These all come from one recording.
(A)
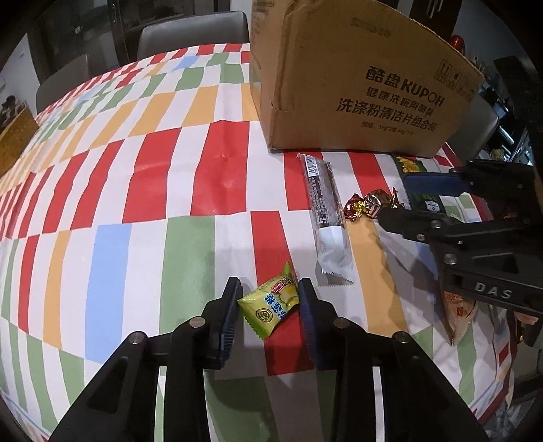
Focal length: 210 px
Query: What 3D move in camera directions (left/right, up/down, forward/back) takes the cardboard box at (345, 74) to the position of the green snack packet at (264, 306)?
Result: Left by 0.057 m; down by 0.151 m; back by 0.004 m.
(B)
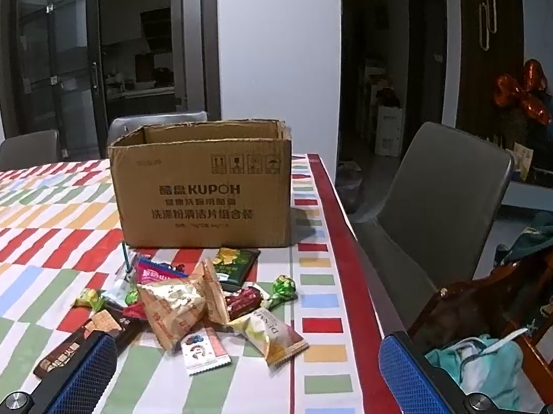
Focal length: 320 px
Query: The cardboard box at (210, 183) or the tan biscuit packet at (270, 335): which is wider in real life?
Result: The cardboard box.
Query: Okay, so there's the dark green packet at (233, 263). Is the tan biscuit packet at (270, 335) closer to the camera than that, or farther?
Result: Closer.
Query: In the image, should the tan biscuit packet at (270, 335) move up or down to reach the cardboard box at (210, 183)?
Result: Up.
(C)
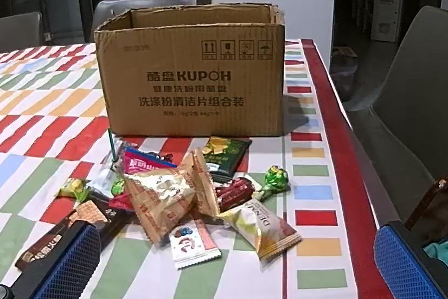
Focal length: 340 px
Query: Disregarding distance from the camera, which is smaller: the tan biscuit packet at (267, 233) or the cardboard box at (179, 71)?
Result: The tan biscuit packet.
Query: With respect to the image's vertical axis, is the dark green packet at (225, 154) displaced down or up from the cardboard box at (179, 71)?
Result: Down.
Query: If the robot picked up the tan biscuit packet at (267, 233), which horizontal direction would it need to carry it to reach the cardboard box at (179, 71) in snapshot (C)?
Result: Left.
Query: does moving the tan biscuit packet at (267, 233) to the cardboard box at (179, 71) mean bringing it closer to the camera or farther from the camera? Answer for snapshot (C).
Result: Farther.
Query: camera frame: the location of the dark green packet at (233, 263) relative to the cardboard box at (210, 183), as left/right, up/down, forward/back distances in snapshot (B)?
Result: Right by 0.028 m; down by 0.097 m; forward by 0.004 m.
